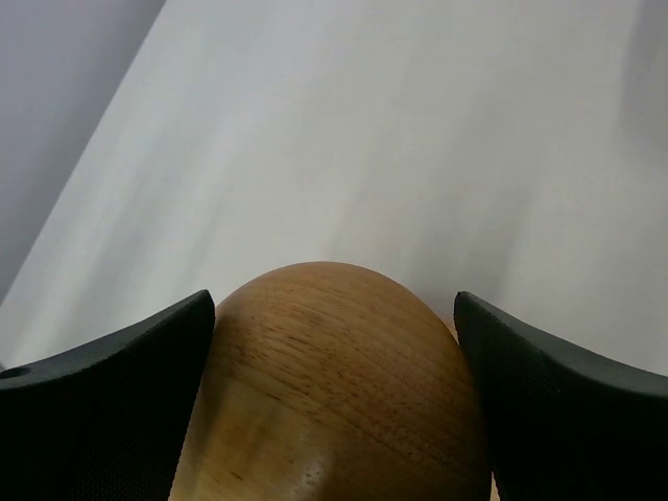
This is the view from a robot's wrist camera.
Out of the spot at pixel [278, 137] and the spot at pixel [130, 156], closest to the camera is the spot at pixel [278, 137].
The z-distance from the camera to the spot at pixel [317, 230] is 42 centimetres.
Out of the spot at pixel [70, 48] and the spot at pixel [184, 261], the one further from the camera is the spot at pixel [70, 48].
Going straight from the spot at pixel [278, 137] to the spot at pixel [130, 156] covers 26 centimetres.
The camera is separated from the spot at pixel [219, 354] by 13 centimetres.
The spot at pixel [646, 267] has a depth from the camera of 29 centimetres.
